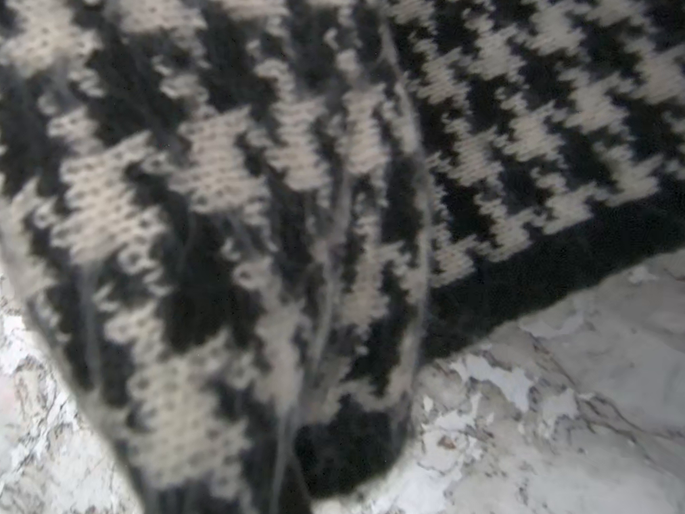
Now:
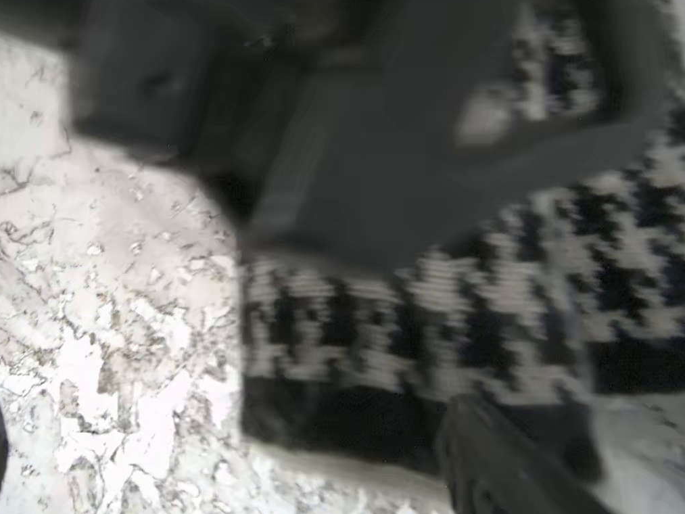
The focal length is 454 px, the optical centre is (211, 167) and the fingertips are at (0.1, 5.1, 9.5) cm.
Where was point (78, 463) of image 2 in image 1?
[25, 363]
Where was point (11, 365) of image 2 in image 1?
out of view
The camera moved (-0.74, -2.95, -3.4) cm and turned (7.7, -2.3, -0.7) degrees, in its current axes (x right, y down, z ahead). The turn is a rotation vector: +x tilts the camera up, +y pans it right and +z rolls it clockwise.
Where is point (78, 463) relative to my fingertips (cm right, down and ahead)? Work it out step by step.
Same point in image 1: (25, 363)
Lens distortion: small
With the camera's turn undone = (25, 363) rotated by (-7.7, 2.3, 0.7) degrees = (31, 434)
Shift in x = 31 - 78 = -47 px
Pixels from centre = 31 - 211 = -180 px
Depth = (focal length * move right - pixels from centre * move ahead) / shift = (454 * (-0.74) - (-180) * (-3.4)) / (-47) = (-335.96 - 612) / (-47) = -947.96 / (-47) = 20.2 cm
Right of the camera: about -5.9 cm
Down from the camera: about 12.3 cm
Offset = (right, down, depth) - fingertips = (-5.9, 12.3, 20.2) - (0.1, 5.1, 9.5) = (-6.0, 7.2, 10.7) cm
Would the fingertips close on that exact spot? no
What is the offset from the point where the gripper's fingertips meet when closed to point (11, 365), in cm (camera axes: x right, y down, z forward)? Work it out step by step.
Same point in image 1: out of view, so can't triangulate
Estimated depth: about 21.6 cm
Right of the camera: about -9.6 cm
Down from the camera: about 8.8 cm
Offset = (right, down, depth) - fingertips = (-9.6, 8.8, 21.6) - (0.1, 5.1, 9.5) = (-9.7, 3.7, 12.1) cm
Would the fingertips close on that exact spot? no
